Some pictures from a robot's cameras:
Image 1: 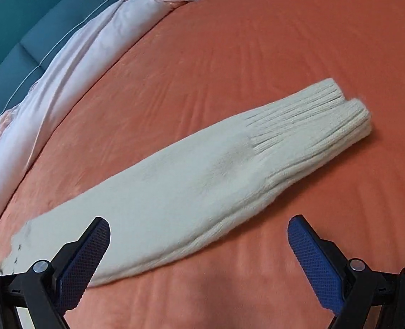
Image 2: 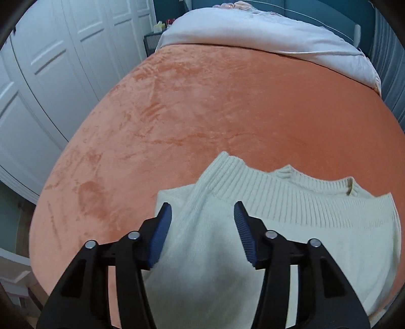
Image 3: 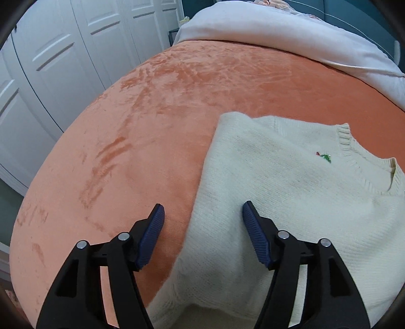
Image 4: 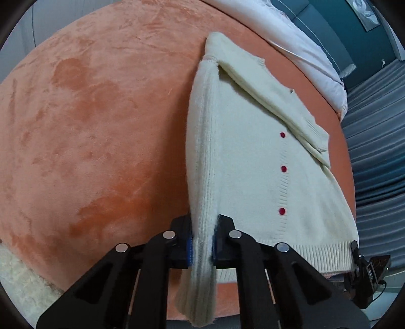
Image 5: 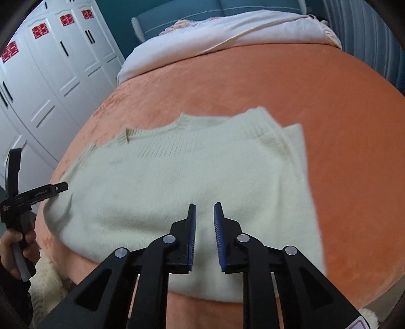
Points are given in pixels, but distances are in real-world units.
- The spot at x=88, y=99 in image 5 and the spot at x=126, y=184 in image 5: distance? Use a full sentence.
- The distance from the spot at x=88, y=99 in image 5 to the spot at x=126, y=184 in image 5 is 61.5 inches.
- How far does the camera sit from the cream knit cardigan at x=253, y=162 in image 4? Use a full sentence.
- The distance from the camera to the cream knit cardigan at x=253, y=162 in image 4 is 8.9 inches.
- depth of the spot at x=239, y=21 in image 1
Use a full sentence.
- The range from the camera to the spot at x=239, y=21 in image 1 is 16.3 inches.
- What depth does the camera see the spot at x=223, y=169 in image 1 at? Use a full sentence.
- The z-distance from the camera to the spot at x=223, y=169 in image 1 is 6.8 inches.
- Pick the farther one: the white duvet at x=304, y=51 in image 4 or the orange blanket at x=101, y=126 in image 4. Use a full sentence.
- Comparing the orange blanket at x=101, y=126 in image 4 and the white duvet at x=304, y=51 in image 4, the more distant object is the white duvet.
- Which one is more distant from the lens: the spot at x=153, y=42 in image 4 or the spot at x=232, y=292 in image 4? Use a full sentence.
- Between the spot at x=153, y=42 in image 4 and the spot at x=232, y=292 in image 4, the greater distance from the camera belongs to the spot at x=153, y=42 in image 4.
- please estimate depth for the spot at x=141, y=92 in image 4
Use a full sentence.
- The distance from the camera to the spot at x=141, y=92 in image 4 is 7.2 inches.
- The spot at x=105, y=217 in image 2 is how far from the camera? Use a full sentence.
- The spot at x=105, y=217 in image 2 has a depth from the camera of 7.6 inches.
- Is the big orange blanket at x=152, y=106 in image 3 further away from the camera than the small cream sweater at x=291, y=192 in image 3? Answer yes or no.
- Yes.
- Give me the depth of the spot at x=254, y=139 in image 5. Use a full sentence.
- Along the camera's viewing axis, the spot at x=254, y=139 in image 5 is 8.3 inches out.
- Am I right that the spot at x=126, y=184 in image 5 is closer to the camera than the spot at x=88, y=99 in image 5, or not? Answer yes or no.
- Yes.
